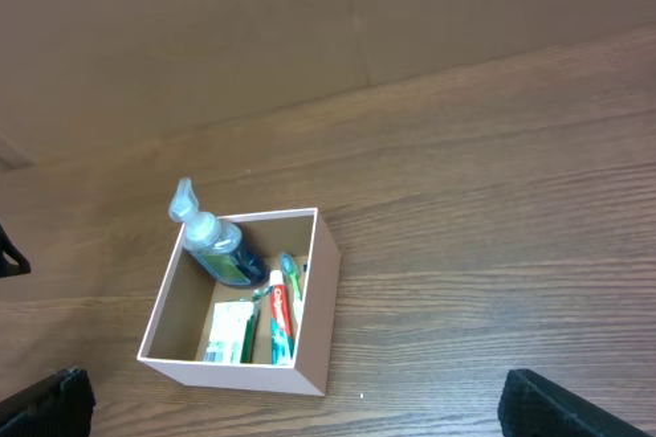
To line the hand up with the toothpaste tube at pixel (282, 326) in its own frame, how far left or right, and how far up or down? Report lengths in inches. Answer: 0.4 inches left / 9.7 inches down
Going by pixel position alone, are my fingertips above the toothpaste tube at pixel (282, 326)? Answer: no
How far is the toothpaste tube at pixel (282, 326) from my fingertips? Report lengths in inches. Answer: 17.1 inches
